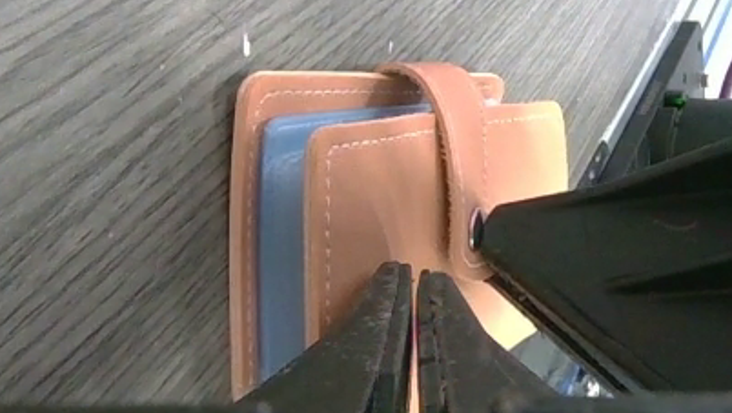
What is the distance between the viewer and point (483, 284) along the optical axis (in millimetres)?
174

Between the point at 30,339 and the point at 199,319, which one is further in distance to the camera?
the point at 199,319

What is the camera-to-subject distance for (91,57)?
0.118 meters

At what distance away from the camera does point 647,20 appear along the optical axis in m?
0.375

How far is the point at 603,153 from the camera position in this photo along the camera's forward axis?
1.084ft

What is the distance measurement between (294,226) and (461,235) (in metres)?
0.042

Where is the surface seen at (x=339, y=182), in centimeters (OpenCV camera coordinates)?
(-0.4, -0.4, 13.7)

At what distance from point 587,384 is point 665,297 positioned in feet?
0.588

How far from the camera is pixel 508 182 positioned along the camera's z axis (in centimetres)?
18.1

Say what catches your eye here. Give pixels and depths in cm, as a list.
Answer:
- card holder (279,188): 13.6 cm

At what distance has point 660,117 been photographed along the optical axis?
361mm

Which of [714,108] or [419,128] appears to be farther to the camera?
[714,108]

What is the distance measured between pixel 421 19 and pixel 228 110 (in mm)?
73

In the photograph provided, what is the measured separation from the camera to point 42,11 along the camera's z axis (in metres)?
0.111

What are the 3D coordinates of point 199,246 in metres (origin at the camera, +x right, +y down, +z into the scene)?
(-0.029, 0.007, 0.139)

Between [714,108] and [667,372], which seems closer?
[667,372]

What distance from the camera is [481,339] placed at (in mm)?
103

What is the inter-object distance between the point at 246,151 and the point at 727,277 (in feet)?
0.287
